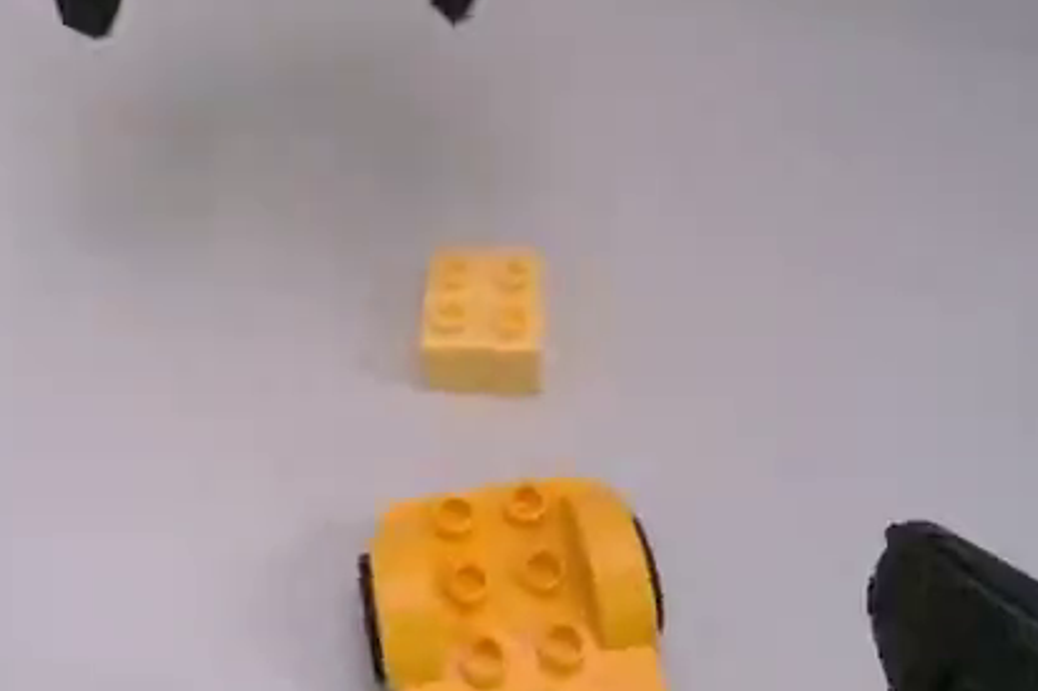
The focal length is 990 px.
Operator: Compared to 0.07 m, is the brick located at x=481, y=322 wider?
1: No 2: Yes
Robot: 1
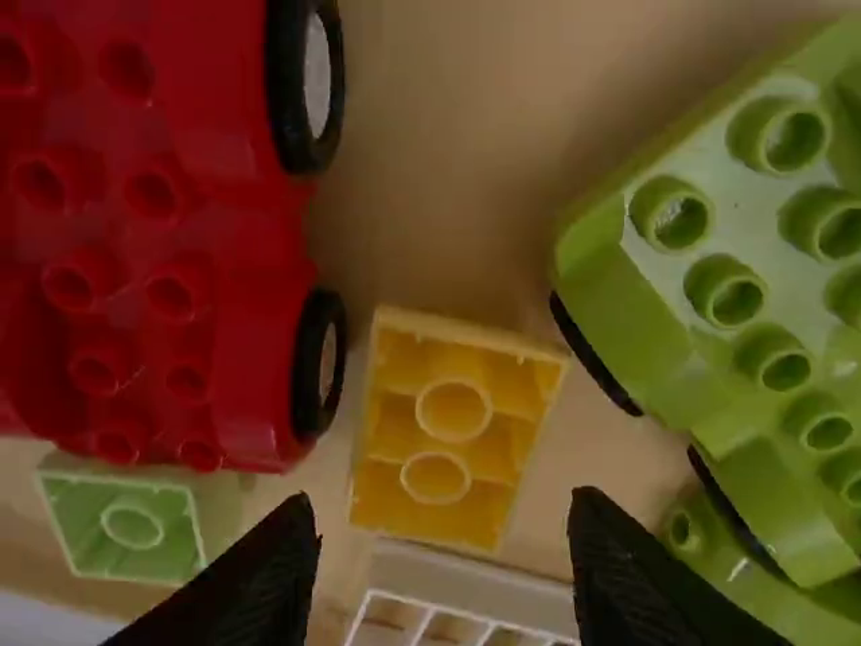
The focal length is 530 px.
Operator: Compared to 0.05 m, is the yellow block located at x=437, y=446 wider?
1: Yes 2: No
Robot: 2
